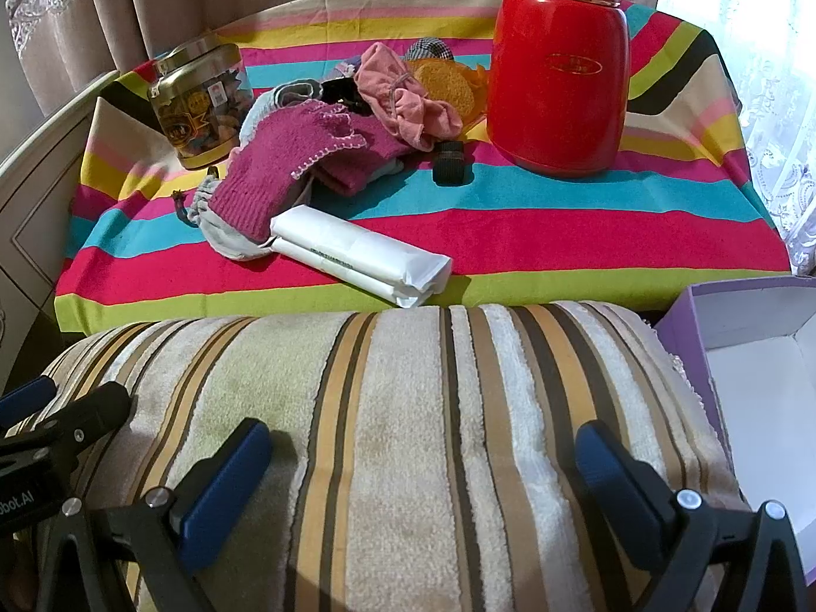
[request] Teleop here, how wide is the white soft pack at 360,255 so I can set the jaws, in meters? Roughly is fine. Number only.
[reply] 0.04
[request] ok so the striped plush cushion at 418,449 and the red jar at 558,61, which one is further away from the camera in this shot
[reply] red jar
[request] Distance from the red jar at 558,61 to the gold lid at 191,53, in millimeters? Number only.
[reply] 409
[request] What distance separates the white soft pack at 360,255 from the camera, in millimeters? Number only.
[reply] 220
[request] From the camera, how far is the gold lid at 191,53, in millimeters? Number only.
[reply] 280
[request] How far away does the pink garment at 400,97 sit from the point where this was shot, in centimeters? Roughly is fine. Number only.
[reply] 27
